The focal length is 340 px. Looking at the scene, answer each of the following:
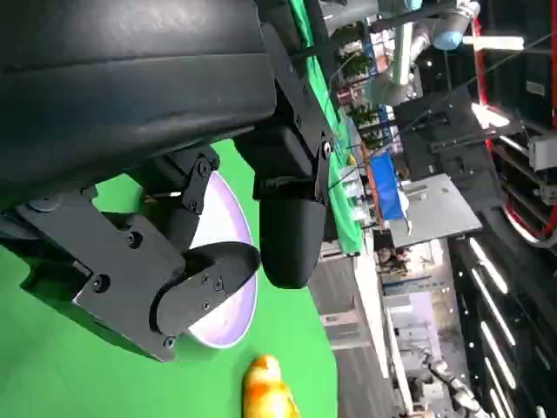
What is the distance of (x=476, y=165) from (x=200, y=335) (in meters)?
2.403

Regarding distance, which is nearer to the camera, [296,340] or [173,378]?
[173,378]

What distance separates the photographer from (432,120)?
2425mm

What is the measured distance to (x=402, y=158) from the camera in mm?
2607

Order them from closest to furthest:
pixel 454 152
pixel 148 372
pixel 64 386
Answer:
1. pixel 64 386
2. pixel 148 372
3. pixel 454 152

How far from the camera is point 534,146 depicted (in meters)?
4.348

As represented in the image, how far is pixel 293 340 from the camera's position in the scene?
0.636 m

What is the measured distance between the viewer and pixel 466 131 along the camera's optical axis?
2.315 meters

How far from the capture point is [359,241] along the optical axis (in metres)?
1.233

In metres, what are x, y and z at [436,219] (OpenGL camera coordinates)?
(0.682, -0.039, -1.521)

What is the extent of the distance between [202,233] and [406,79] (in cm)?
154.9

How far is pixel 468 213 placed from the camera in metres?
1.467

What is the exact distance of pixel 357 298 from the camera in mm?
1378

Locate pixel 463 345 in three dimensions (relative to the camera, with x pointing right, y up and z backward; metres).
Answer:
(3.006, -2.261, -5.664)

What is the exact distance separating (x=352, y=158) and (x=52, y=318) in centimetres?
137.4

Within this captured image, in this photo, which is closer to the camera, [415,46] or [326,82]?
[326,82]

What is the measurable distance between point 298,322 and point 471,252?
6086mm

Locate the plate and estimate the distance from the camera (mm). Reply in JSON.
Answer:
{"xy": [236, 308], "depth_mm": 400}
